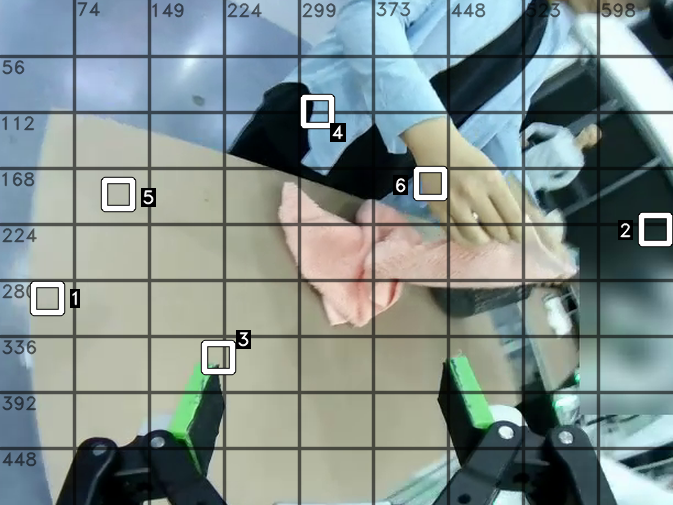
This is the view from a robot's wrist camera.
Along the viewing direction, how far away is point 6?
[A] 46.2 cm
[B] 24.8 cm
A
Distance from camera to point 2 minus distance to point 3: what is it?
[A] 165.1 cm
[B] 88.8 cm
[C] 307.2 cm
C
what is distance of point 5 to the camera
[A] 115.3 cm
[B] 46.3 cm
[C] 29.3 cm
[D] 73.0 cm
B
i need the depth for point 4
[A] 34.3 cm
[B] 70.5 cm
B
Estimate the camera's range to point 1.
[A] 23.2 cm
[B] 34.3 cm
B
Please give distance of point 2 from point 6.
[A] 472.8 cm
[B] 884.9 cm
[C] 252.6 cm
A
